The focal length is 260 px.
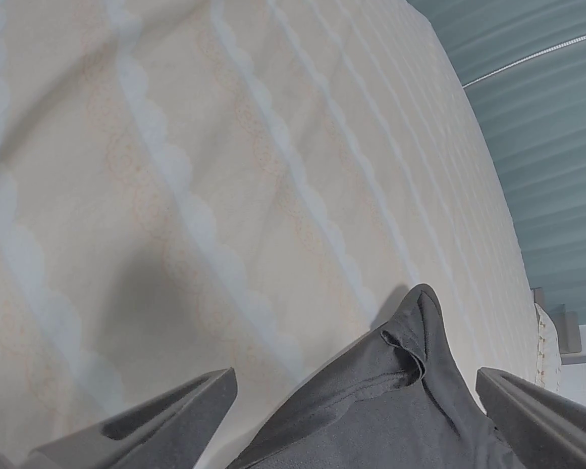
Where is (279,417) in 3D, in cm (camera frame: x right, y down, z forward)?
(-1.1, 9.4, 12.0)

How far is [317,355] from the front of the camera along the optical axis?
15.0 centimetres

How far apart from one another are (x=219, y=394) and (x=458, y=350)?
0.306 meters

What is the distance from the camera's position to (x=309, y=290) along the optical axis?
15.9cm

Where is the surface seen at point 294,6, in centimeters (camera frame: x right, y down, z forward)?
(-1.1, -22.9, 21.9)

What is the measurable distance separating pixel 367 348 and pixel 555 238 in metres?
1.586

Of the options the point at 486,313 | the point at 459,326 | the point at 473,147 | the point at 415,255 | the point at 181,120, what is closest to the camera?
the point at 181,120

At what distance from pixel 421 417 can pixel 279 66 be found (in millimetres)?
324

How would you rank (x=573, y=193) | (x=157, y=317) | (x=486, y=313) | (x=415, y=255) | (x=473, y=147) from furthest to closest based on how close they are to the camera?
(x=573, y=193)
(x=473, y=147)
(x=486, y=313)
(x=415, y=255)
(x=157, y=317)

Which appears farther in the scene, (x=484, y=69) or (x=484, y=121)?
(x=484, y=121)

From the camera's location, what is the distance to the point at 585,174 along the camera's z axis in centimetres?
74.9

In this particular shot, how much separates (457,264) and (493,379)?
0.299 m

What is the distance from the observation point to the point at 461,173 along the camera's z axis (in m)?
0.440

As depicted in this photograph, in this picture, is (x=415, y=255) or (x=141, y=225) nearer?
(x=141, y=225)

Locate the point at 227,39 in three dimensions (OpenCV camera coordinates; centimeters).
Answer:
(-5.2, -13.5, 16.2)

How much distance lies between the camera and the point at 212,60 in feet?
0.497

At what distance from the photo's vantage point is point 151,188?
11.8 centimetres

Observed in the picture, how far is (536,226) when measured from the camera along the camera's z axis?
103.0cm

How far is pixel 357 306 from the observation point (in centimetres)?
18.0

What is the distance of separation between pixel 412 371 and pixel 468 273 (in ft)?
0.784

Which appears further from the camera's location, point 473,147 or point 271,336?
point 473,147

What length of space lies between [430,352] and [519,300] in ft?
2.523

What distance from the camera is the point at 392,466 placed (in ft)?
0.503
